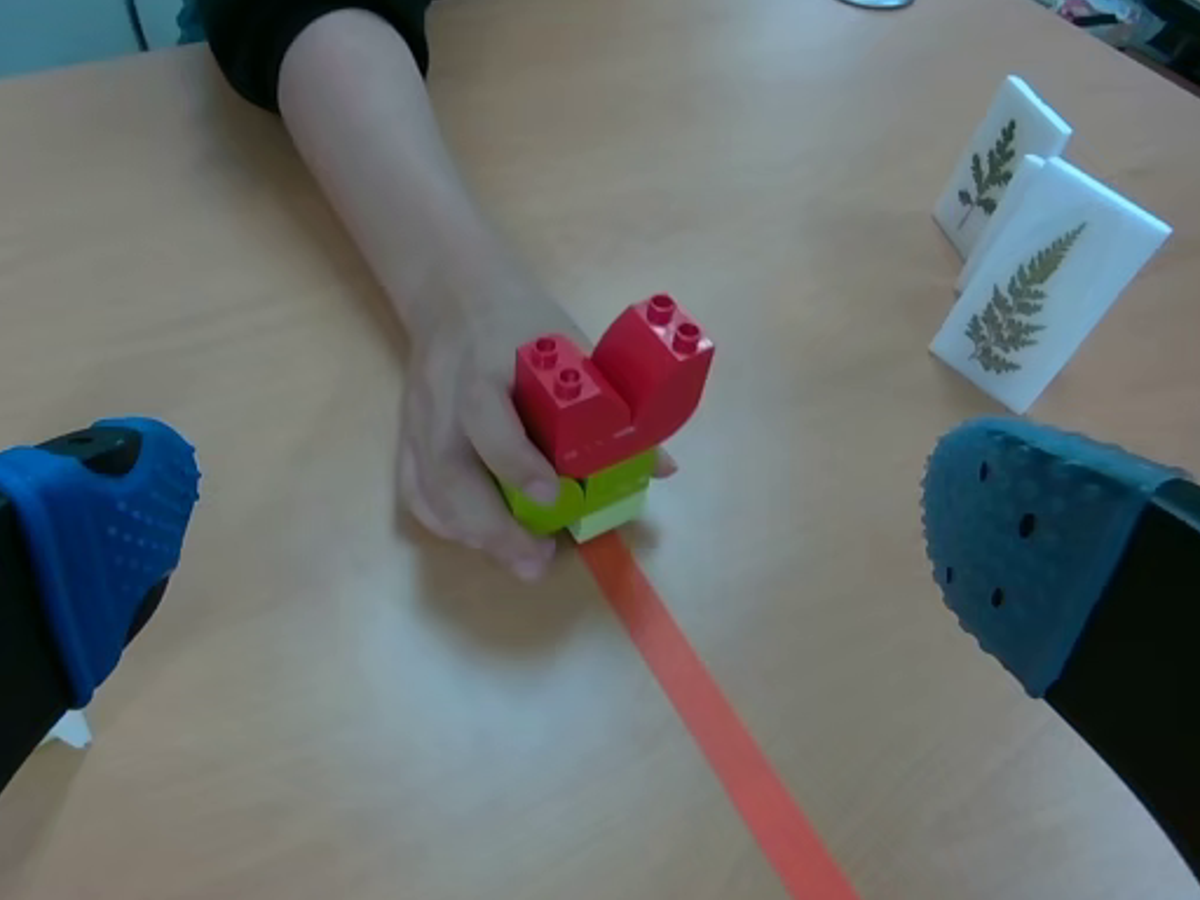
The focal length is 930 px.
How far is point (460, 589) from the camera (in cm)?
36.7
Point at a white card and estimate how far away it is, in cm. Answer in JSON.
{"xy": [1076, 240], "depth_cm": 39.5}
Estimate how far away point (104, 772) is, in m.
0.317
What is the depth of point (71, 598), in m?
0.089
